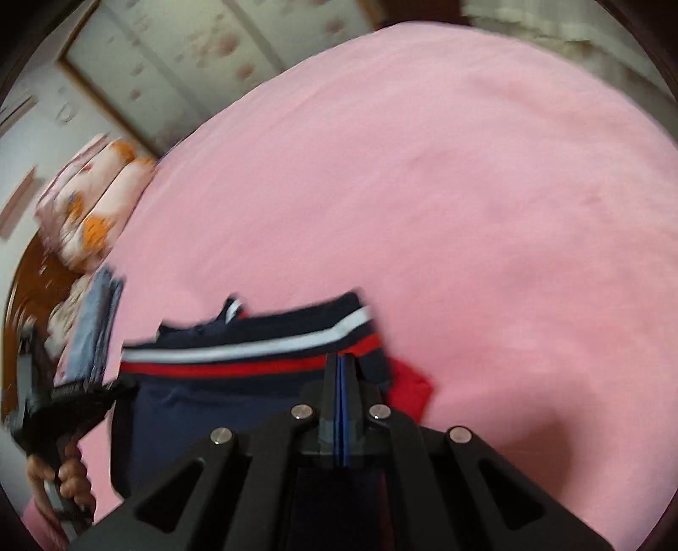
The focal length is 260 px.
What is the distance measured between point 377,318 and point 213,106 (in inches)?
85.42

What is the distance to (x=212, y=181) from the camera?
40.2 centimetres

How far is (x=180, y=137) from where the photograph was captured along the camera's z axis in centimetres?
161.4

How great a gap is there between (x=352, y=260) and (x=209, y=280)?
0.519 feet

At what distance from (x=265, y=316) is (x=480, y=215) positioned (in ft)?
0.494

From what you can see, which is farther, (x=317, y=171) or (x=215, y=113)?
(x=215, y=113)

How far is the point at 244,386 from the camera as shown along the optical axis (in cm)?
14.3

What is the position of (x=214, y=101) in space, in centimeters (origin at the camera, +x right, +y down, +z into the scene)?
(-95.2, -143.5, 140.1)

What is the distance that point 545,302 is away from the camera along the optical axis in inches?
3.98

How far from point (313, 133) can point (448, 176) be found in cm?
21.9

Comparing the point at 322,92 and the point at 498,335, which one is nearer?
the point at 498,335

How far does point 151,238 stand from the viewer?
0.449 metres

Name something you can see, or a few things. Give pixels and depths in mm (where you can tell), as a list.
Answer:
- wooden headboard (38, 288)
- bed (466, 191): 153 mm

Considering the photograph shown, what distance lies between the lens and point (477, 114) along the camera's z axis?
0.183m

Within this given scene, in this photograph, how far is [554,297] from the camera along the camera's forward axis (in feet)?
0.325

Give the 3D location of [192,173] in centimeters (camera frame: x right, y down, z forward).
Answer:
(-37.5, -29.9, 53.4)

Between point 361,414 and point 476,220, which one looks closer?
point 361,414

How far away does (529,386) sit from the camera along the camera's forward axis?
0.295 ft
